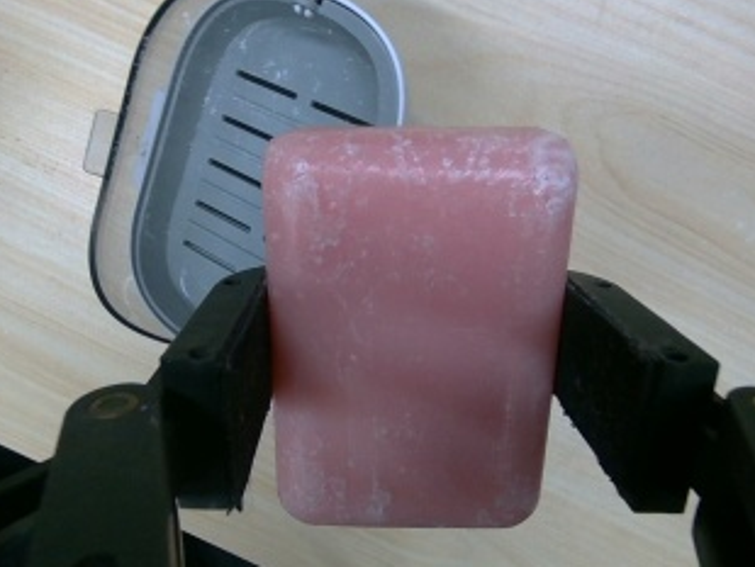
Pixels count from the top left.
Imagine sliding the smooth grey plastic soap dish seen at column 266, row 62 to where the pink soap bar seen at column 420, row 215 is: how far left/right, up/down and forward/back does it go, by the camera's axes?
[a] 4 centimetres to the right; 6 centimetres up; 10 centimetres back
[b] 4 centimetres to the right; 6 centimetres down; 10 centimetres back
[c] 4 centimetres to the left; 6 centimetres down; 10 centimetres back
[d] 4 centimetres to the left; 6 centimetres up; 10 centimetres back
b
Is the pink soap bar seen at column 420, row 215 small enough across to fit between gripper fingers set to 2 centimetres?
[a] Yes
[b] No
b
